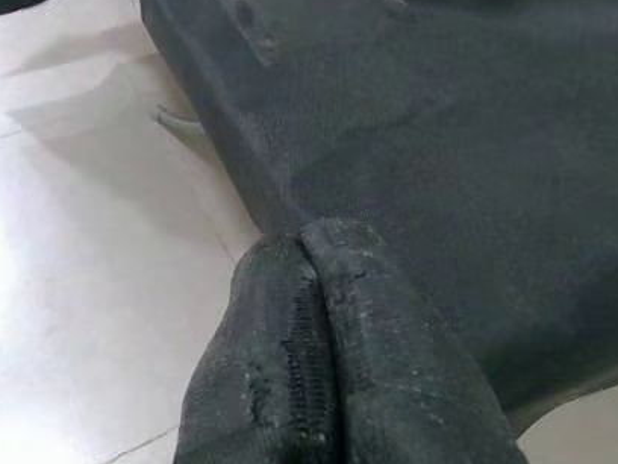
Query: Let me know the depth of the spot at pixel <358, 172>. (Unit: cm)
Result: approx. 21.5 centimetres
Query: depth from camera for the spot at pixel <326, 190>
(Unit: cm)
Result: approx. 20.9 centimetres
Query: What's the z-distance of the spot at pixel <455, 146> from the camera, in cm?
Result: approx. 22.6 centimetres
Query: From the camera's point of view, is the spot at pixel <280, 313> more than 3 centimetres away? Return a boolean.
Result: true
